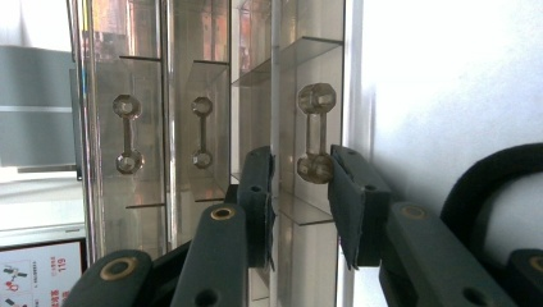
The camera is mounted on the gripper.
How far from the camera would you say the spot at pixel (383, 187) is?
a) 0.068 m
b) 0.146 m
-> a
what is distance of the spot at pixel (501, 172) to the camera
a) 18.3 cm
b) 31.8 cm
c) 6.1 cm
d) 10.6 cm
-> c
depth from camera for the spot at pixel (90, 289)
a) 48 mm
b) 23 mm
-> a
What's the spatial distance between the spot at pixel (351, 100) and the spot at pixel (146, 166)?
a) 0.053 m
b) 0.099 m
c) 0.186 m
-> b
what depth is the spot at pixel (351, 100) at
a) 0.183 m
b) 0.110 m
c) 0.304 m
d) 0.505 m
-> b
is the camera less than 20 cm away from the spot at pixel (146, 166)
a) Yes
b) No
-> a
